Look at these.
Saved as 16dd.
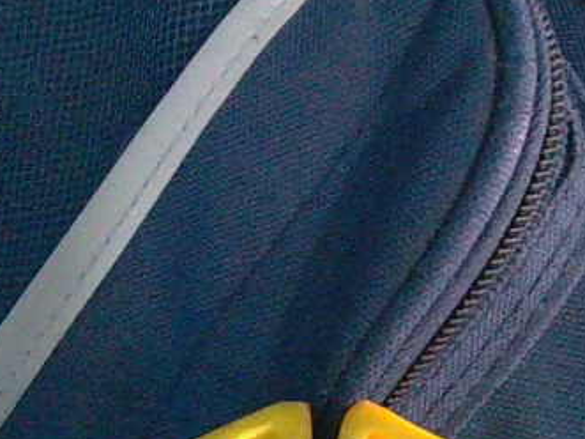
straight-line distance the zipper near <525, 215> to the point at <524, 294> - 1.6 cm
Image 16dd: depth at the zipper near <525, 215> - 11.4 cm
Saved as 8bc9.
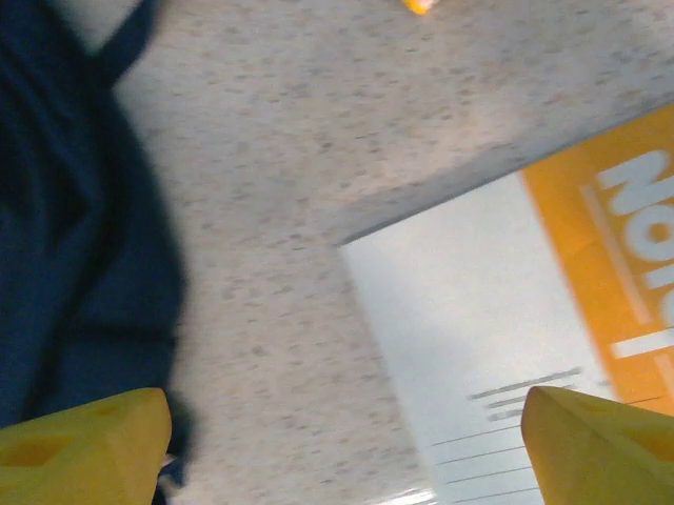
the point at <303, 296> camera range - 19.0 cm
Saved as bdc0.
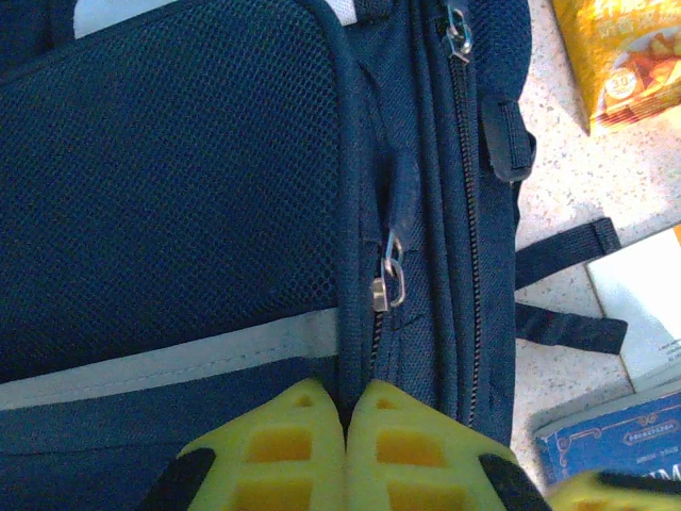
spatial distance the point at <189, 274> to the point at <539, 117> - 28.7 cm
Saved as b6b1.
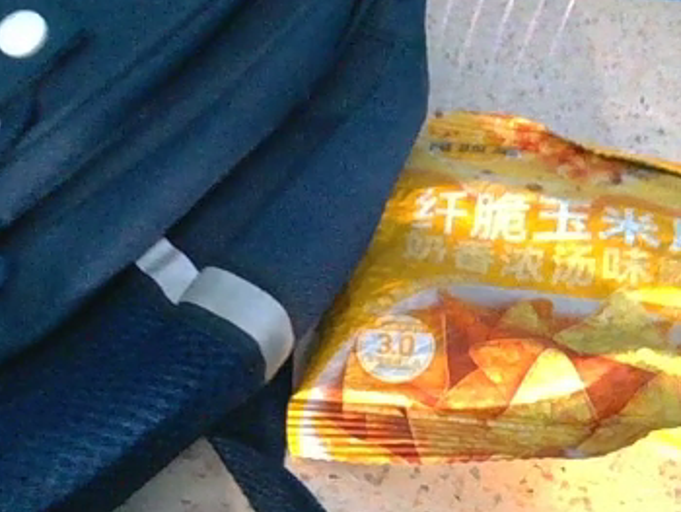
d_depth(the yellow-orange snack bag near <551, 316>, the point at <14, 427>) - 6.1 cm
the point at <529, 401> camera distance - 19.6 cm
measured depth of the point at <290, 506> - 16.8 cm
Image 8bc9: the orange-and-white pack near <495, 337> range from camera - 15.9 cm
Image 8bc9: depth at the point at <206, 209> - 20.8 cm
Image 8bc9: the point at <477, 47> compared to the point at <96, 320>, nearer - the point at <477, 47>
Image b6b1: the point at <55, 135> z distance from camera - 18.8 cm
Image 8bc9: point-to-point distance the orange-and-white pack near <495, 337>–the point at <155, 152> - 19.1 cm
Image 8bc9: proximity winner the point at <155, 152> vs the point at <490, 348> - the point at <490, 348>
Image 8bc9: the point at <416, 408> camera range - 17.1 cm
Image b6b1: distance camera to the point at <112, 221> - 18.3 cm
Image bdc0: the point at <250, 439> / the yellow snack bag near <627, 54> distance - 35.4 cm
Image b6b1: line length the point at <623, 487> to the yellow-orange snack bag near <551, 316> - 5.0 cm
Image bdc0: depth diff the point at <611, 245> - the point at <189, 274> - 18.8 cm
